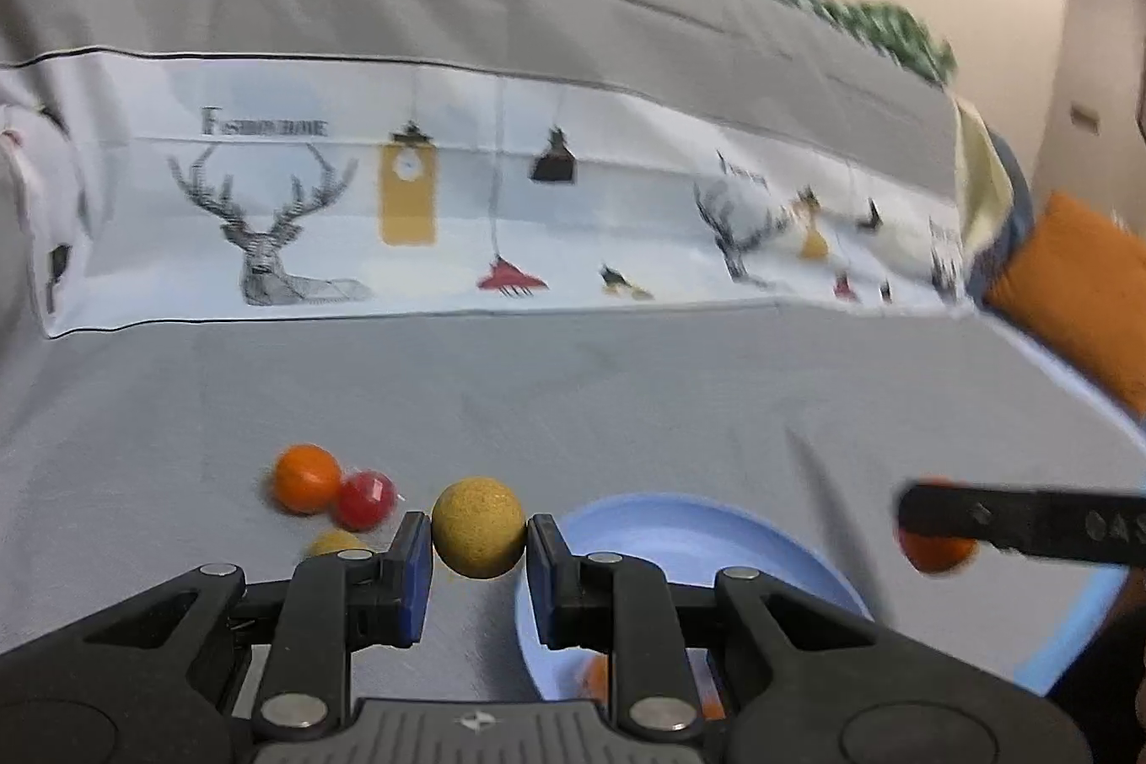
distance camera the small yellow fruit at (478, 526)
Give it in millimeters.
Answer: Approx. 138 millimeters.
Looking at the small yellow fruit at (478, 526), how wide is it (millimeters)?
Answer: Approx. 21 millimeters.
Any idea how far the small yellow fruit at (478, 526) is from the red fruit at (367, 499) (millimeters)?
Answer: Approx. 199 millimeters.
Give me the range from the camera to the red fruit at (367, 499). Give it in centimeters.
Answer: Approx. 32.5 centimeters.
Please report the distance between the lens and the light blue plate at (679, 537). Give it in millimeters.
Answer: Approx. 347 millimeters.
